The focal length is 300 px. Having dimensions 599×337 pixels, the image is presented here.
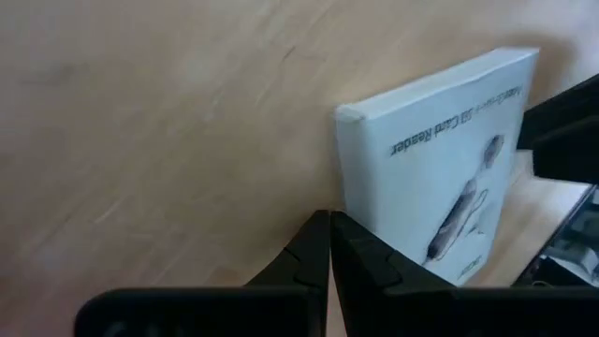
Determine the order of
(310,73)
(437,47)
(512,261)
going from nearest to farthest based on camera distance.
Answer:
(310,73) < (437,47) < (512,261)

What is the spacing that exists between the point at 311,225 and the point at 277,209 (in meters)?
0.013

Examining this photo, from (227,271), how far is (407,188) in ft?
0.213

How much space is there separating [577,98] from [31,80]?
19.2cm

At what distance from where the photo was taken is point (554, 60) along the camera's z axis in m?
0.156

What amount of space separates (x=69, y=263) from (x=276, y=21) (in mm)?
75

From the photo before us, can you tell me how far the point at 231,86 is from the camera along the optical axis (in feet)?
0.242

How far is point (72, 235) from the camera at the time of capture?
0.068 meters

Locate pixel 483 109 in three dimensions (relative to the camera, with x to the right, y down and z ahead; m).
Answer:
(0.067, -0.023, 0.111)

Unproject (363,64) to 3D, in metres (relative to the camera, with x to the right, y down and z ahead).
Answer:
(0.019, -0.033, 0.092)

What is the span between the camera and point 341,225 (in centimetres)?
9.1

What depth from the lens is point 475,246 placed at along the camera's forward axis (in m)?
0.153

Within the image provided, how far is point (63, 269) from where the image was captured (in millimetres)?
70

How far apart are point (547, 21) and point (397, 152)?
115mm

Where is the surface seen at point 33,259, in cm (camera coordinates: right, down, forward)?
(-5.9, 1.9, 6.6)

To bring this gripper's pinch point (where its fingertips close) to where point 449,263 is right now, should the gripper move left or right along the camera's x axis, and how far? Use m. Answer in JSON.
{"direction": "right", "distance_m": 0.060}

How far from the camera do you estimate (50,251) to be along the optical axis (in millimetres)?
67

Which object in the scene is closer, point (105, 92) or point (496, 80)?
point (105, 92)

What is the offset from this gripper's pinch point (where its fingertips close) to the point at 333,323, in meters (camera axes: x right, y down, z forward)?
(0.004, 0.051, 0.029)

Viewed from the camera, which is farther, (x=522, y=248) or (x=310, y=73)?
(x=522, y=248)

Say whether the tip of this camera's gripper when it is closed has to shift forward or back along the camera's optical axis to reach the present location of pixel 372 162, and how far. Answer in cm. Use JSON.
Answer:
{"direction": "back", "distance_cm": 2.0}

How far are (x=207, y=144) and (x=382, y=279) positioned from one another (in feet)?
0.169

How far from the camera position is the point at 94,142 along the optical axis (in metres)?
0.063

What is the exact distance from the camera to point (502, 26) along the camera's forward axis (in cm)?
12.2

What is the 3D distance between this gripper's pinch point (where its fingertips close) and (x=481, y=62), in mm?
85

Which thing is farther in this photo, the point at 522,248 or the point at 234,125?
the point at 522,248

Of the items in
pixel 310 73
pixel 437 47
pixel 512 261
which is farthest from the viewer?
pixel 512 261
